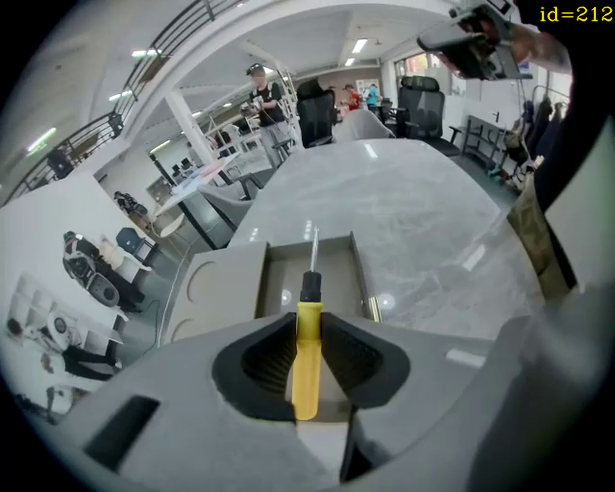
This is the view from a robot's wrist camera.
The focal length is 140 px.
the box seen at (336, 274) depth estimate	8.5 inches
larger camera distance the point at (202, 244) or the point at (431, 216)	the point at (202, 244)
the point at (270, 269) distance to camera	9.8 inches
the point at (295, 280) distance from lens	9.0 inches
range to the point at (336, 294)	7.8 inches
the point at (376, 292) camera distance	7.4 inches
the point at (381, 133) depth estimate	39.2 inches
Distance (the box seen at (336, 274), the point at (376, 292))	2.5 inches
